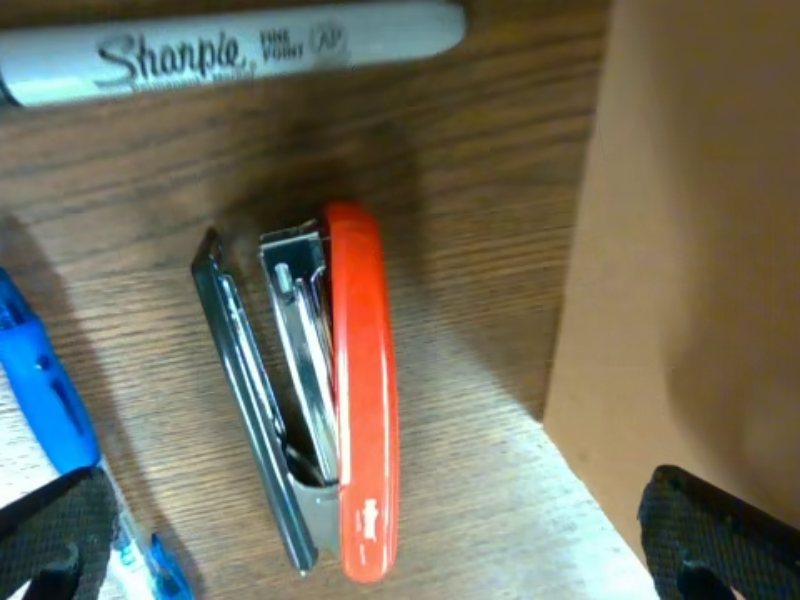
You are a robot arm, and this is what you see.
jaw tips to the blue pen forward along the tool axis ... 3.5 cm.
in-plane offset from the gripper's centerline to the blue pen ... Left by 6.9 cm; down by 6.6 cm.
